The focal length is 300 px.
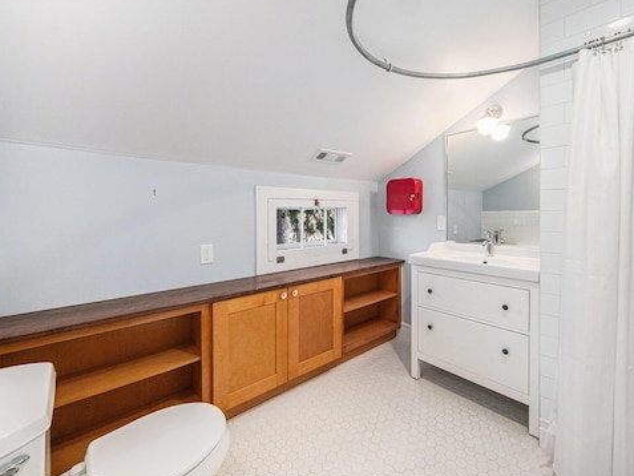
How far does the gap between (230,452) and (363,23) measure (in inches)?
88.5

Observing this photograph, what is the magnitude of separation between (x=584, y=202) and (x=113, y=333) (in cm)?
236

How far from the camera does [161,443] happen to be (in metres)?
1.20

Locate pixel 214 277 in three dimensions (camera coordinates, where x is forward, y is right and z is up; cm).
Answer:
(211, -65, -25)

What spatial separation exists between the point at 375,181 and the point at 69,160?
227 cm

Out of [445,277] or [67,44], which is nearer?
[67,44]

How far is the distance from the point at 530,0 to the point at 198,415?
2.49 metres

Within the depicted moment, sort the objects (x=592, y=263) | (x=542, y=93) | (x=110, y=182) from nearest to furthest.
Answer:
(x=592, y=263) < (x=542, y=93) < (x=110, y=182)

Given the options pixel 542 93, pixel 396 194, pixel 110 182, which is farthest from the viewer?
pixel 396 194

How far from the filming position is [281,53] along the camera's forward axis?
147 centimetres

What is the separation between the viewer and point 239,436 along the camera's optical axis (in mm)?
1749

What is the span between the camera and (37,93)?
1.40 metres

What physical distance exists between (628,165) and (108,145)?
240 centimetres

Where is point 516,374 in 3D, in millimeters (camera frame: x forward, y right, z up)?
(1583, 1103, -741)

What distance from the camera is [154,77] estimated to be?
144 cm

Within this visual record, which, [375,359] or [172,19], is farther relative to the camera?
[375,359]

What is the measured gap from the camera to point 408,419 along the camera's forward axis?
1.75m

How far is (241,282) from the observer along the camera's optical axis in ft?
6.89

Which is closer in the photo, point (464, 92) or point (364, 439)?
point (364, 439)

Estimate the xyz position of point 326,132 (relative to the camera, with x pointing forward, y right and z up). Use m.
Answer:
(2.06, 0.08, 0.74)

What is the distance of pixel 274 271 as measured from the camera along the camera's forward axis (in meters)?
2.37

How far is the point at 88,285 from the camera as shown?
1721mm

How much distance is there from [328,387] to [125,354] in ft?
4.00
